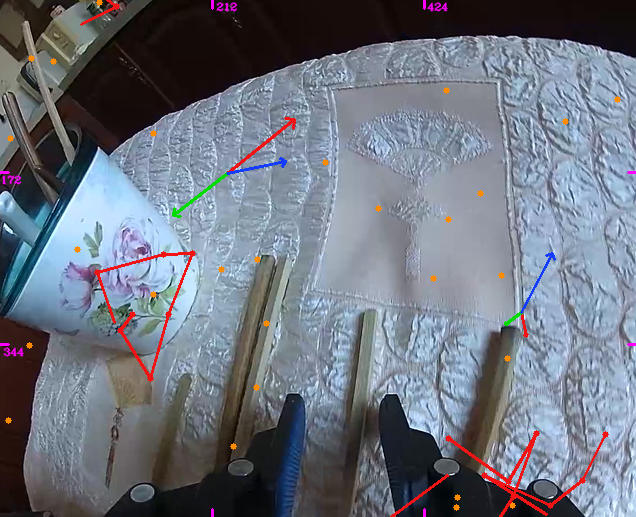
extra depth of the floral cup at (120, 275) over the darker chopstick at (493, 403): 5.1cm
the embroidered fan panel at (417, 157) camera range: 16.2cm
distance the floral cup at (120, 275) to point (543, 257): 20.2cm
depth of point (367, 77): 17.4cm
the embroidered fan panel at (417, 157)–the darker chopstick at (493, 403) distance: 12.3cm
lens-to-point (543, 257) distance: 11.7cm
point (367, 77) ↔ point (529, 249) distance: 13.1cm
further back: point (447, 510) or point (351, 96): point (351, 96)
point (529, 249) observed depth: 12.2cm
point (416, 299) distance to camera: 13.5cm
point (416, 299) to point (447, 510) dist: 9.0cm
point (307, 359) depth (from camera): 14.2cm
